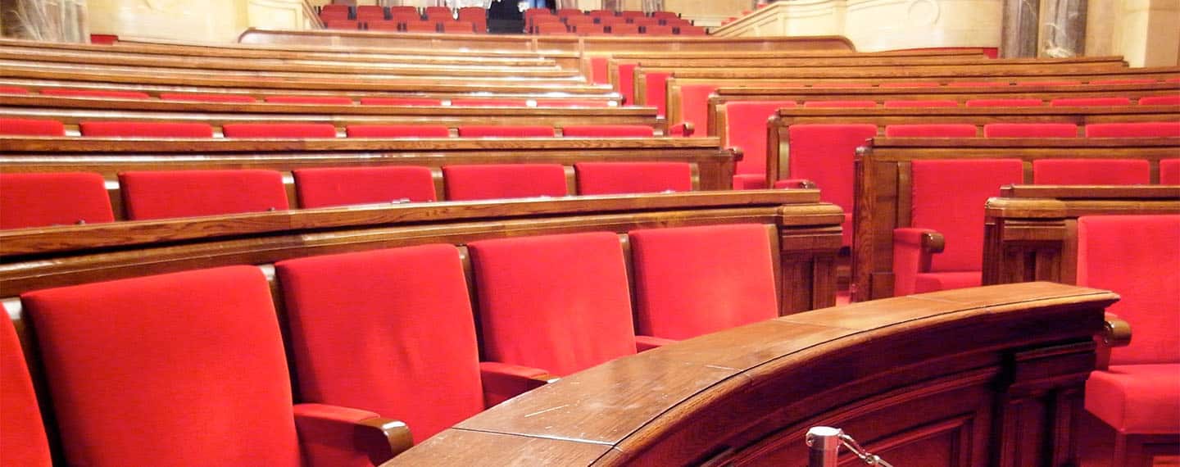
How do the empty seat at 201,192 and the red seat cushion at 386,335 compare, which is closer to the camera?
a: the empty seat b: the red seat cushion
b
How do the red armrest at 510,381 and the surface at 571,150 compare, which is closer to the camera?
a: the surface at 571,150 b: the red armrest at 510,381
b
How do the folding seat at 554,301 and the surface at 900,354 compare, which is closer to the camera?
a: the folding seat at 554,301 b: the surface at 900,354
b
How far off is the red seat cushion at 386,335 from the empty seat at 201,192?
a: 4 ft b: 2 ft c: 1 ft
a
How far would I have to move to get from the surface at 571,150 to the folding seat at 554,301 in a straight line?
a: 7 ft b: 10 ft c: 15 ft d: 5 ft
a
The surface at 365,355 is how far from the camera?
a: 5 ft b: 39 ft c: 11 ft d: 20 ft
c
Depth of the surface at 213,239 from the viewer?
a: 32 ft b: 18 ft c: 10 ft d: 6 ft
c
